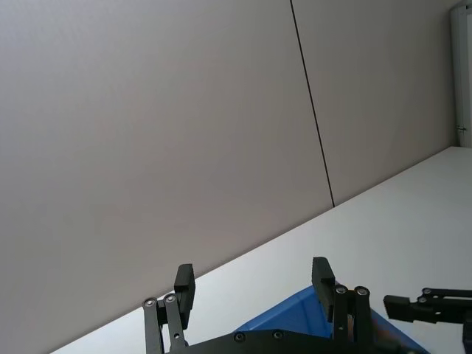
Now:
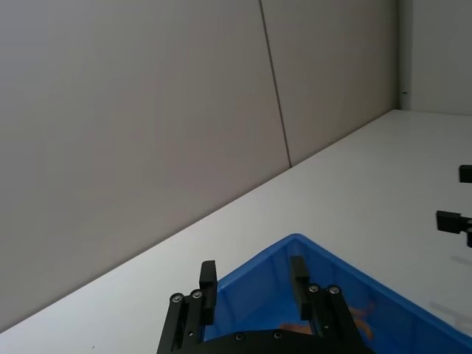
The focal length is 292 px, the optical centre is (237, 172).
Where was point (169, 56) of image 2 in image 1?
[214, 102]
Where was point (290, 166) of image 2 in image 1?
[333, 205]
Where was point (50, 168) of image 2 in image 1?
[107, 202]
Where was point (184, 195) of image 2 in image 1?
[224, 231]
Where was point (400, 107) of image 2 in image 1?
[460, 144]
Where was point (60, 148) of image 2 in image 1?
[116, 185]
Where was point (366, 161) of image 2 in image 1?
[416, 203]
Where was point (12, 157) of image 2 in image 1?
[78, 192]
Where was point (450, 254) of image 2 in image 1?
out of view
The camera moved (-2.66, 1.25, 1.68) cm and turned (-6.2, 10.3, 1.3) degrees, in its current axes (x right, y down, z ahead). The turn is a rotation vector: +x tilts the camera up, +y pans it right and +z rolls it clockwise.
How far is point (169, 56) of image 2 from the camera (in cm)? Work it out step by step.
In image 1: (214, 102)
Lens distortion: small
Corrected for the turn = (214, 102) rotated by (6.2, -10.3, -1.3) degrees = (156, 66)
Parallax in x = 156 - 169 = -13 px
Pixels from centre = 156 - 237 = -81 px
Depth = (focal length × move right - pixels from centre × move ahead) / parallax = (292 × (-2.66) - (-81) × 1.68) / (-13) = (-776.72 - (-136.08)) / (-13) = -640.64 / (-13) = 49.3 cm
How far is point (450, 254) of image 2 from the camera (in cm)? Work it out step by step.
In image 1: out of view, so can't triangulate
Estimated depth ≈ 38.9 cm
